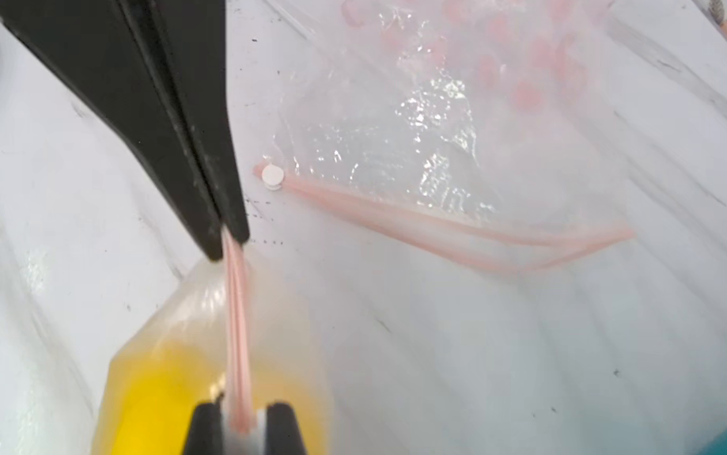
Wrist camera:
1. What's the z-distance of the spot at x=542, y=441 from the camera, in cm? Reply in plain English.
The spot at x=542, y=441 lies at roughly 36.1 cm from the camera.
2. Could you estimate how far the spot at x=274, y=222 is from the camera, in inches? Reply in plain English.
In camera coordinates, the spot at x=274, y=222 has a depth of 14.5 in.
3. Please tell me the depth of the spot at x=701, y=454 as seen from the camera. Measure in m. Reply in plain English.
Along the camera's viewing axis, the spot at x=701, y=454 is 0.366 m out.
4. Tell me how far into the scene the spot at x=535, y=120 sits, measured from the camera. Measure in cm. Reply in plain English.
The camera sees the spot at x=535, y=120 at a depth of 47.4 cm.
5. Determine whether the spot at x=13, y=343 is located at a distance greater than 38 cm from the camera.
No.
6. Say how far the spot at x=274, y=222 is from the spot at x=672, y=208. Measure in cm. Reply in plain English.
The straight-line distance between the spot at x=274, y=222 and the spot at x=672, y=208 is 30.6 cm.
